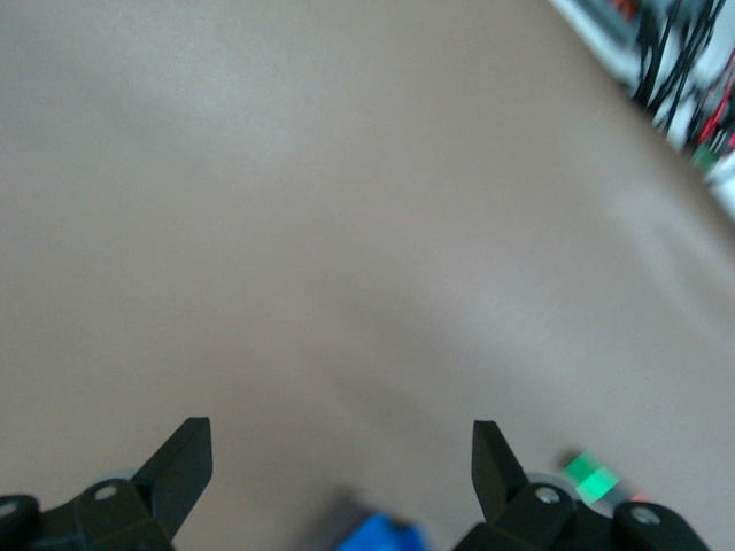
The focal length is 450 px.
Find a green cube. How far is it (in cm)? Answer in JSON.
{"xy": [592, 478], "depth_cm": 55.4}
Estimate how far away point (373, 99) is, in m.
0.453
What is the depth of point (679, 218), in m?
0.520
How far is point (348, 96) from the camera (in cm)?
45.0
